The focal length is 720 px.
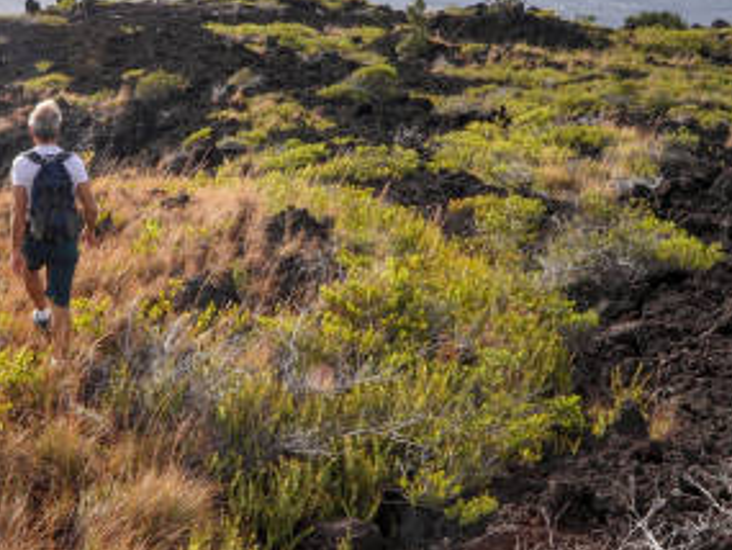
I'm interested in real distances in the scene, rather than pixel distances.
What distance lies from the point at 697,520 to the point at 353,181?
21.0 feet

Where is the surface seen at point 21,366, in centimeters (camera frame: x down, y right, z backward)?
(46, -171, -338)

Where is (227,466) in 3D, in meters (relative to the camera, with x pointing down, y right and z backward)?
(0.88, -0.65, -3.33)

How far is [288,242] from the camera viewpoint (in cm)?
628

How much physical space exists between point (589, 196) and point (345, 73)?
9.60m

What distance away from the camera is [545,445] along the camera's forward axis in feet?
13.1

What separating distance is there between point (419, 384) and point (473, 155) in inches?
260

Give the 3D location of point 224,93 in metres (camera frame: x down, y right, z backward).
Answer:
(-3.82, -2.98, -14.75)

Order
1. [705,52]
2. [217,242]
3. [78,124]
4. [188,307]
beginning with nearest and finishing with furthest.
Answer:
[188,307]
[217,242]
[78,124]
[705,52]

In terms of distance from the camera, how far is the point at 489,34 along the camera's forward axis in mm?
24597

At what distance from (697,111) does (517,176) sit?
574 centimetres

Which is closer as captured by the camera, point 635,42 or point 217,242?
point 217,242

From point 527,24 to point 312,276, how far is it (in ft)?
71.5

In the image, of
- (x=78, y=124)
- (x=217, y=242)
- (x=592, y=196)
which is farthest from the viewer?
(x=78, y=124)

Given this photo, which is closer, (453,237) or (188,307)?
(188,307)

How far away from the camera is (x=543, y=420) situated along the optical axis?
12.9ft

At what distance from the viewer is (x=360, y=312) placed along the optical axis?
4858mm

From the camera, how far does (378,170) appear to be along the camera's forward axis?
362 inches

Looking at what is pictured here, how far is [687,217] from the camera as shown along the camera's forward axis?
7760 millimetres

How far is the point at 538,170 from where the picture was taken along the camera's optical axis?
9.60 m

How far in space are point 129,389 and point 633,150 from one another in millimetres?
8775

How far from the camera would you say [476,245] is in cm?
684

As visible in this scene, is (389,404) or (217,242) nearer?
(389,404)
